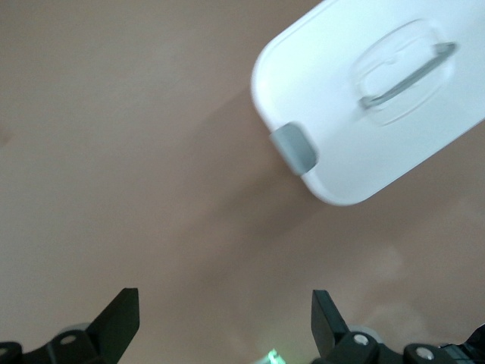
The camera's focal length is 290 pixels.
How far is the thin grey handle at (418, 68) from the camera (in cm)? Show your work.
Real span ≈ 13.1 cm
Edge pixels: (364, 108), (454, 42)
Span in the image = √((454 - 364)² + (108 - 42)²) = 112 px
Depth = focal length · real span / span in the image = 290 · 13.1 / 112 = 33.9 cm
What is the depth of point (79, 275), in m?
0.531
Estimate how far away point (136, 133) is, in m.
0.478
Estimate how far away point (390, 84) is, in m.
0.359
